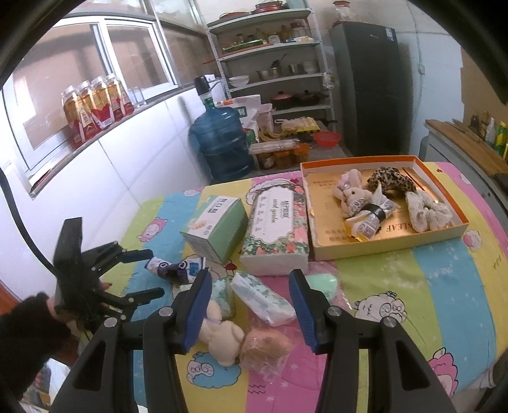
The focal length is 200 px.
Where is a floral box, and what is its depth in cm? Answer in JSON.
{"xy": [276, 244], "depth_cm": 23.3}
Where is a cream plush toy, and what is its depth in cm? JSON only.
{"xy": [223, 337], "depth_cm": 18.7}
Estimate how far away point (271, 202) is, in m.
0.289
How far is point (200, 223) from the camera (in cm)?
28.8
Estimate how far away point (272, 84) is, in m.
1.708
